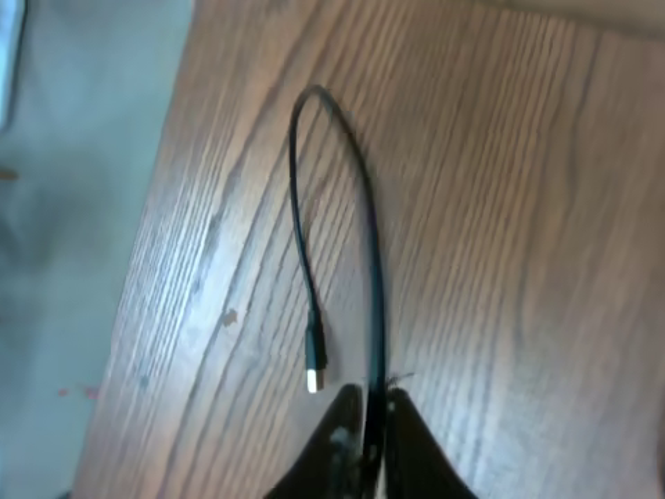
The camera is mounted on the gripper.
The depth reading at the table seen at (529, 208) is 25.9 cm.
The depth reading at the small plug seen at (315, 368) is 28.7 cm.
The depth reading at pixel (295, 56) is 29.5 cm.
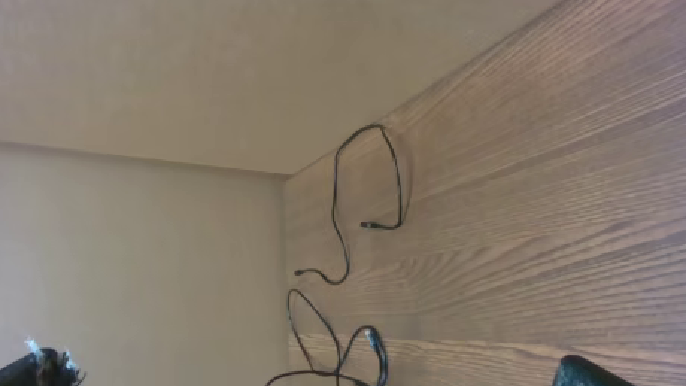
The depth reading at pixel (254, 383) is 109.1 cm.
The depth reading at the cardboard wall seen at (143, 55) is 63.7 cm.
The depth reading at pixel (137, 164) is 107.4 cm.
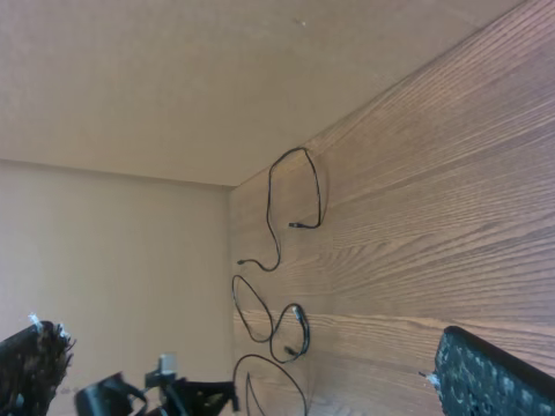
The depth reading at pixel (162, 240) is 110.2 cm.
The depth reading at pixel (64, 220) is 98.1 cm.
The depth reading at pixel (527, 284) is 44.4 cm.
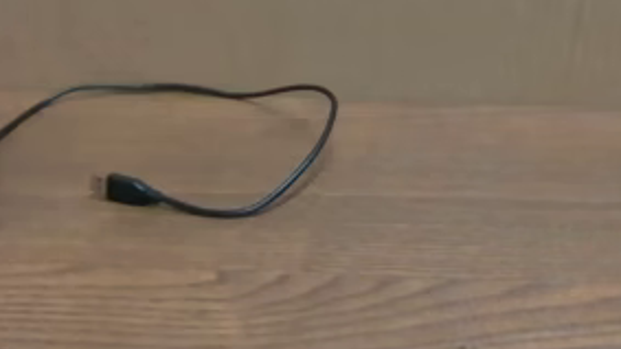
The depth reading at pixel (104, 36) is 62.2 cm.
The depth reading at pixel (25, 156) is 53.5 cm.
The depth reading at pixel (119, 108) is 61.0 cm.
